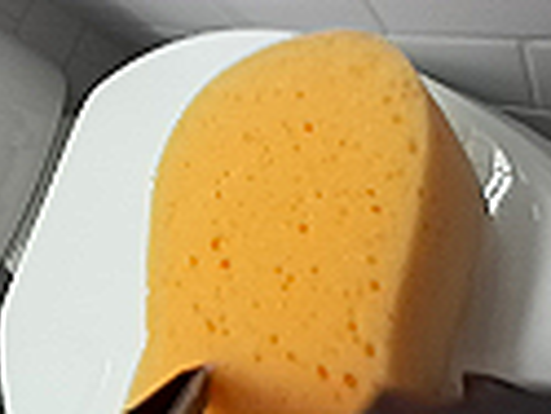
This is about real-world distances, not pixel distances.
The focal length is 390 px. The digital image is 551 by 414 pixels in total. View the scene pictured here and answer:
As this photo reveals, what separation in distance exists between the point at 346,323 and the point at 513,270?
0.07m

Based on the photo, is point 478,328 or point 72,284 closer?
point 478,328

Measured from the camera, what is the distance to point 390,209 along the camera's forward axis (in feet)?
0.34

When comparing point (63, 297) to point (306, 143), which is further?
point (63, 297)

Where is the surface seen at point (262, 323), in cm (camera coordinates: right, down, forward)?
(-0.4, 3.5, 11.4)

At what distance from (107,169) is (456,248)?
0.34 meters

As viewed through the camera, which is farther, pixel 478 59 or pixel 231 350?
pixel 478 59

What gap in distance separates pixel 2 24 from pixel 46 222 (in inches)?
14.29

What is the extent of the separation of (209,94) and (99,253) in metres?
0.25

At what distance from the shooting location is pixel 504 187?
0.474 ft

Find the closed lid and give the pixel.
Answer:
(72, 253)

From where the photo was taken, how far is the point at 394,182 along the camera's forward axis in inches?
4.08

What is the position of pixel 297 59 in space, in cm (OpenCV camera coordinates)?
(0.8, -5.2, 13.5)

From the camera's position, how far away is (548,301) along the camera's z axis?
12.8 cm

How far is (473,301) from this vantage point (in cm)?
13.9

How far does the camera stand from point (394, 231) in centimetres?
10.0

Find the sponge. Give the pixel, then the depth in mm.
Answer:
(315, 222), 113 mm

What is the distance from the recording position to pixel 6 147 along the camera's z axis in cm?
44.5

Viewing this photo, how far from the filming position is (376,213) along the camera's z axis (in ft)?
0.34
